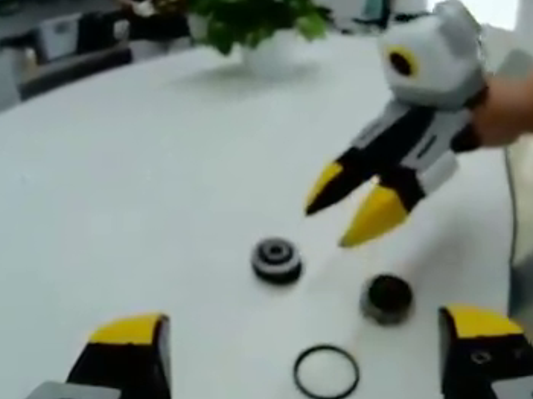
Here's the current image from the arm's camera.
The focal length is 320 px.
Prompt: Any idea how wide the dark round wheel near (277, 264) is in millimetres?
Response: 40 mm

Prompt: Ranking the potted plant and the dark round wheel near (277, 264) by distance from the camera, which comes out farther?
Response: The potted plant

